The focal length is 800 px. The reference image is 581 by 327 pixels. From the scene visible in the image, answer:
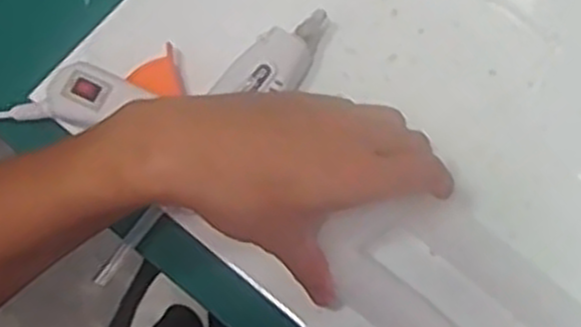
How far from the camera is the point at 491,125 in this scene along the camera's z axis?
0.466m

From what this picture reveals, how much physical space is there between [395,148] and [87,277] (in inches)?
37.35

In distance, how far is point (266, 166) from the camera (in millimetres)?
356

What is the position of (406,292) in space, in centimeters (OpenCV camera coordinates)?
(6.6, 7.3, 44.3)

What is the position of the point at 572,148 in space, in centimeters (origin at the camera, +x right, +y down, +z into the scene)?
(16.6, -1.0, 45.4)

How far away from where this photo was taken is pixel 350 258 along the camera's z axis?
1.447ft

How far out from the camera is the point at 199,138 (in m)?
0.352

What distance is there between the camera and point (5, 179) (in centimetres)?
37.9

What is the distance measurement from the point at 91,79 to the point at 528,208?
260 millimetres

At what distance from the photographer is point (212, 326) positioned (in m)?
0.591

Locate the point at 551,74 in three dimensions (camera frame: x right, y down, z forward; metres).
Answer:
(0.157, -0.054, 0.470)

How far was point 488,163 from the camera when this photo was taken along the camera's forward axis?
1.502ft

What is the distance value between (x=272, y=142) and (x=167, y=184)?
48 millimetres

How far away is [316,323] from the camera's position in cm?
44.1

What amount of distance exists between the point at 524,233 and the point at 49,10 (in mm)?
322

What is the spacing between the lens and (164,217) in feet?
1.524
